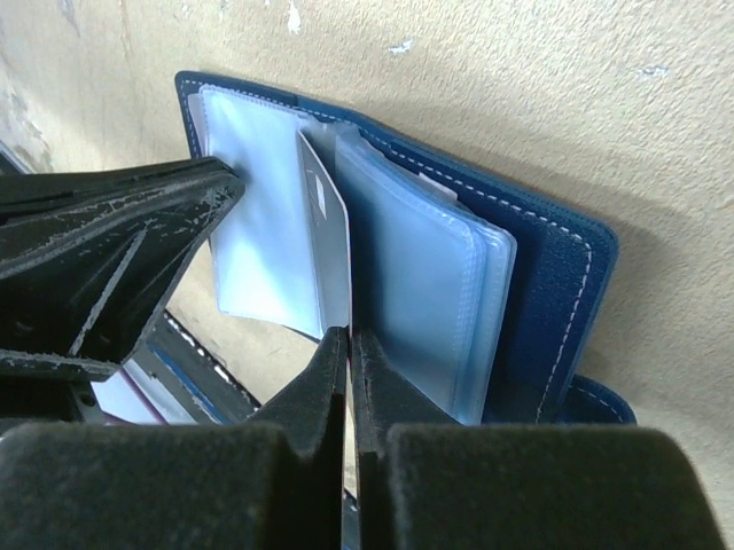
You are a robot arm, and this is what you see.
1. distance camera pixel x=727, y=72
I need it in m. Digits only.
0.081
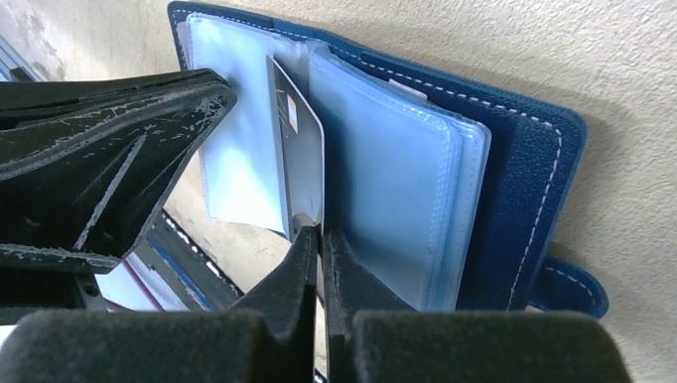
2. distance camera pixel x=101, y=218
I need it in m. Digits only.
0.162
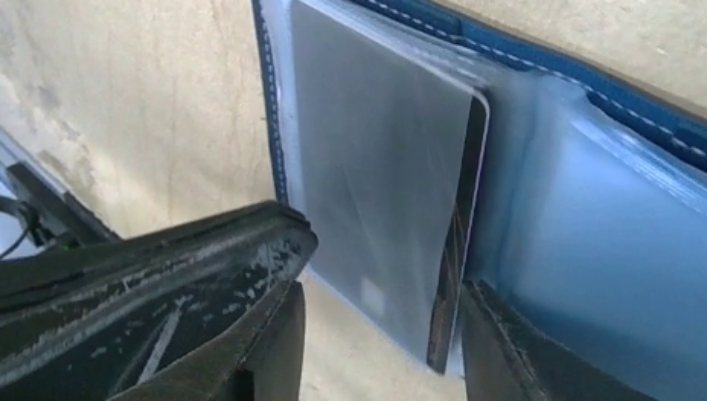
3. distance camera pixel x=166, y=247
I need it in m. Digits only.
0.157
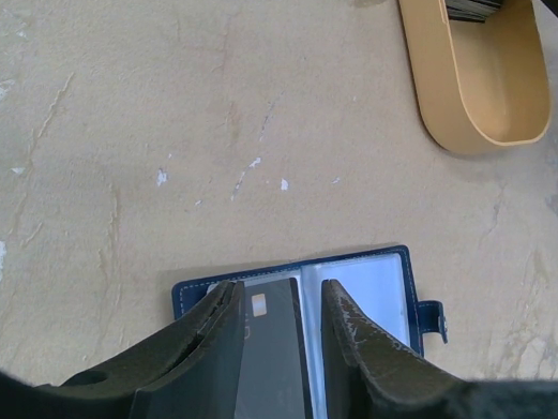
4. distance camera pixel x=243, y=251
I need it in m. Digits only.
0.258
